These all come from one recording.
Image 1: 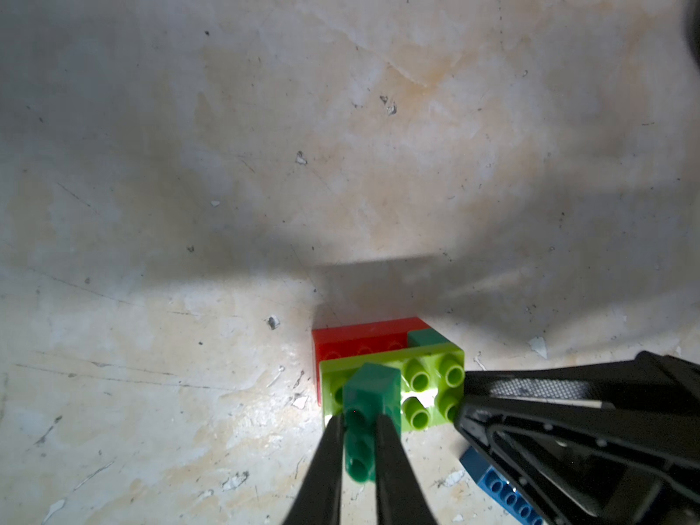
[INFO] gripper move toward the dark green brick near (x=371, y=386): right: 0.2 centimeters / up: 1.2 centimeters / forward: 0.6 centimeters
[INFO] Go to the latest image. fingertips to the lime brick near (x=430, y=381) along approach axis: 2.8 centimeters
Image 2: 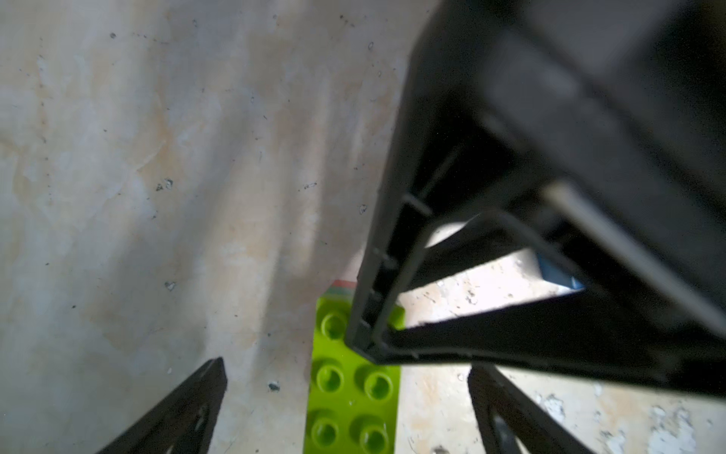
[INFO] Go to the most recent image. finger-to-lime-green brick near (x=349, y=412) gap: 1.2 centimeters
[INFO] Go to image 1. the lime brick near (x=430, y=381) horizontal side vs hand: right
